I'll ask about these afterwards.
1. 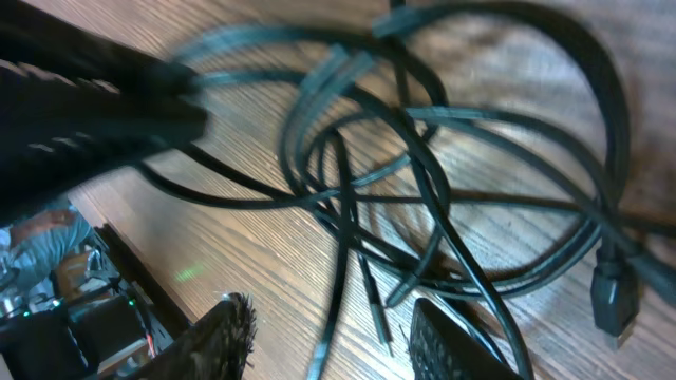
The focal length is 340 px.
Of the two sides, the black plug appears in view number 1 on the right.
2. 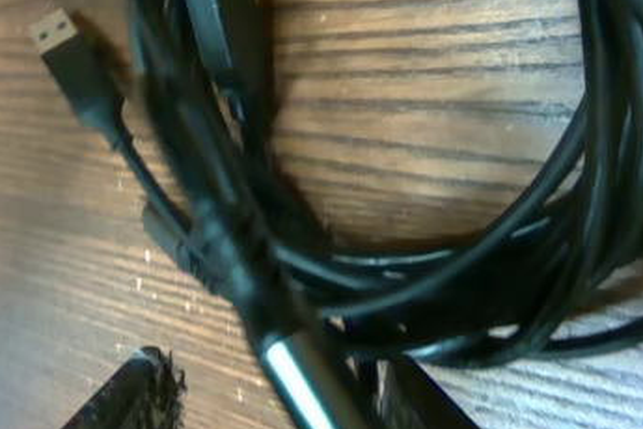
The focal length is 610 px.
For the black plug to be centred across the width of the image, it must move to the right.
